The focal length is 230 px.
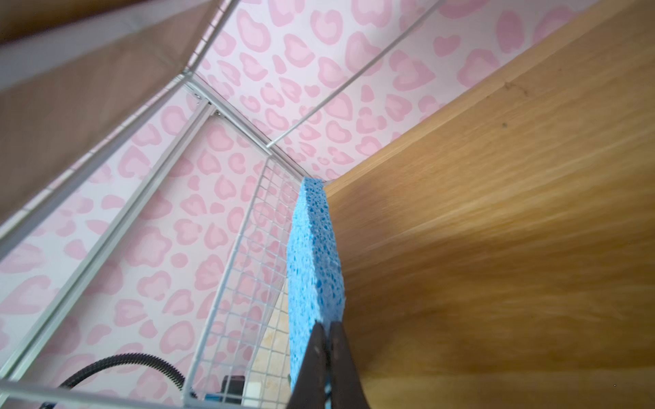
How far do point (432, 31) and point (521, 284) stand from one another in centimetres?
38.1

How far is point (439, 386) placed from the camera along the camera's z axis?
10.2 cm

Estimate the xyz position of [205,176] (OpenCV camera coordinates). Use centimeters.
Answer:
(-32.3, -7.4, 61.8)

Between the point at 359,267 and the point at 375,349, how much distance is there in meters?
0.051

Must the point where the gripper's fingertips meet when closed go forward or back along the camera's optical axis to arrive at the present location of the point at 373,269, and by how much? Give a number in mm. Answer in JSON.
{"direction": "forward", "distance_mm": 65}

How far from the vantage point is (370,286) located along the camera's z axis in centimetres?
15.4

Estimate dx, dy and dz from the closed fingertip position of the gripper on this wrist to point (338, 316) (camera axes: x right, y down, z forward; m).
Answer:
(0.006, -0.008, 0.000)

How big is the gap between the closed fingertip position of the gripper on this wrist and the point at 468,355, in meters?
0.065

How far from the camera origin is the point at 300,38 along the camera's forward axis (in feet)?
1.398

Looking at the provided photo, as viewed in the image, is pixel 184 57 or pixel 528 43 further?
pixel 528 43

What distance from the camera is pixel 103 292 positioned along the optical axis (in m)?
0.470

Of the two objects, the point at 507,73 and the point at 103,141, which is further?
the point at 507,73

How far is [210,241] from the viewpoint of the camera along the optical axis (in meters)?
0.613

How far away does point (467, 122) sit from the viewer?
0.164m

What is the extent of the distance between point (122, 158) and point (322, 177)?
520 millimetres

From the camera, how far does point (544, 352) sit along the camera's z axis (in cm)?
8.5

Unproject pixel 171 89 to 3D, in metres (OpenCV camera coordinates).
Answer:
(-0.117, -0.083, 0.174)

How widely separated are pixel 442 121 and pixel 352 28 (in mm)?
298

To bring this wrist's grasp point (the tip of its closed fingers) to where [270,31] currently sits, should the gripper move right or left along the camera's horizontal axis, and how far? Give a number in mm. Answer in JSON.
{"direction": "left", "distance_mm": 105}

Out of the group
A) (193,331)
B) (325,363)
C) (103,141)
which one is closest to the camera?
(325,363)

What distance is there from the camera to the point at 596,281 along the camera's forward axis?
0.084 metres

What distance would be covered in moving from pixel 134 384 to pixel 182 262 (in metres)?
0.247

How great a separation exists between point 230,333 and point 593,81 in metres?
0.750

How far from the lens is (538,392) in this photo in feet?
0.267

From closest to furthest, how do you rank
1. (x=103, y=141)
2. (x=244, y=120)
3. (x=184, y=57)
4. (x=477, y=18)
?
(x=103, y=141) < (x=184, y=57) < (x=477, y=18) < (x=244, y=120)

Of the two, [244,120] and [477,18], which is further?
[244,120]

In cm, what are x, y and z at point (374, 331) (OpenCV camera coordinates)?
(2.9, 7.0, 13.7)
